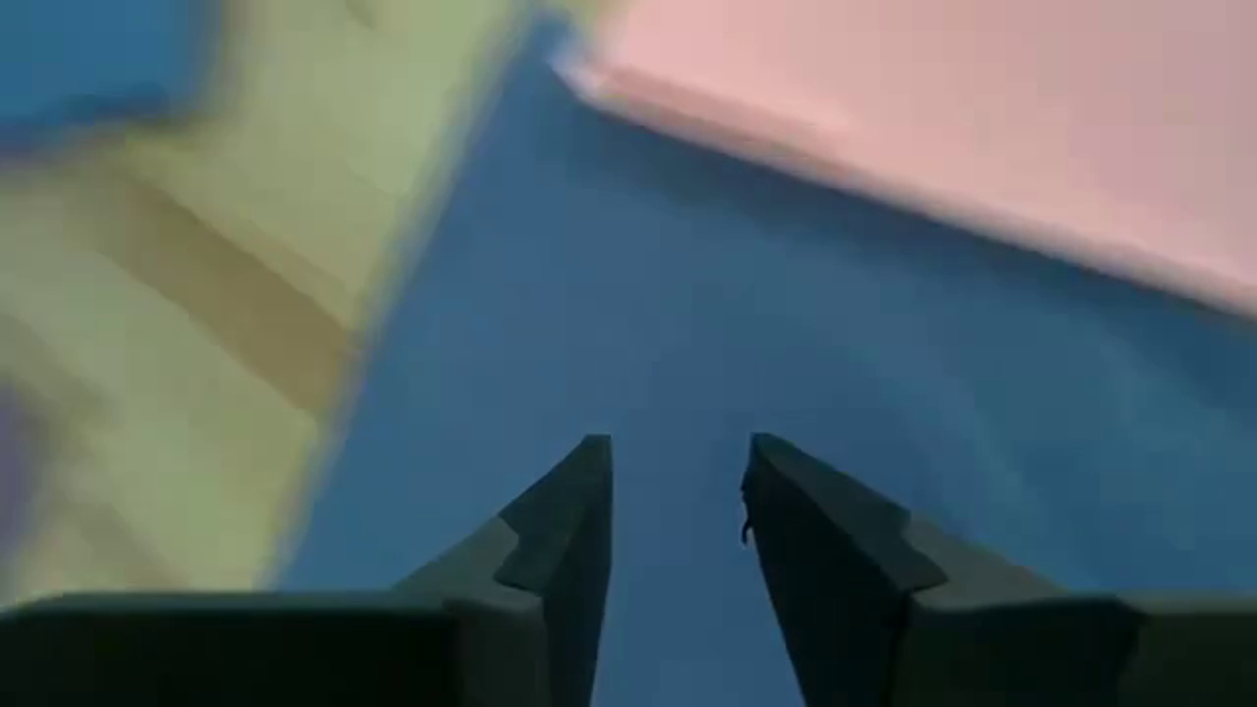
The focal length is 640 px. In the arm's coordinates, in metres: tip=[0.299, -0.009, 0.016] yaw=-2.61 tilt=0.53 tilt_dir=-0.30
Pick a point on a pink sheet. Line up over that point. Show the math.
Pink sheet: at (1045, 118)
Going straight down, the gripper lands at: (733, 444)
Error right in the picture ≈ 0.059 m
Error up in the picture ≈ 0.063 m
Picture right, in the arm's axes = (cos(yaw), sin(yaw)) = (cos(-2.61), sin(-2.61)) = (-0.862, -0.507)
Picture up, in the arm's axes = (-sin(yaw), cos(yaw)) = (0.507, -0.862)
Move = error right × picture right + error up × picture up = 0.059 × (-0.862, -0.507) + 0.063 × (0.507, -0.862) = (-0.019, -0.084) m
New position = tip + move = (0.299, -0.009) + (-0.019, -0.084) = (0.280, -0.093) m
Length of the move = √((-0.019)² + (-0.084)²) = 0.086 m
Lined up before moving (within 0.02 m)? 0.086 ≥ 0.02, so no
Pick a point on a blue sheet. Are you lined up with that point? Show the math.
Blue sheet: at (660, 297)
Going straight down, the gripper lands at: (733, 444)
Error right in the picture ≈ -0.017 m
Error up in the picture ≈ 0.033 m
Picture right, in the arm's axes = (cos(yaw), sin(yaw)) = (cos(-2.61), sin(-2.61)) = (-0.862, -0.507)
Picture up, in the arm's axes = (-sin(yaw), cos(yaw)) = (0.507, -0.862)
Move = error right × picture right + error up × picture up = -0.017 × (-0.862, -0.507) + 0.033 × (0.507, -0.862) = (0.031, -0.020) m
New position = tip + move = (0.299, -0.009) + (0.031, -0.020) = (0.330, -0.029) m
Length of the move = √(0.031² + (-0.020)²) = 0.037 m
Lined up (within 0.02 m)? 0.037 ≥ 0.02, so no
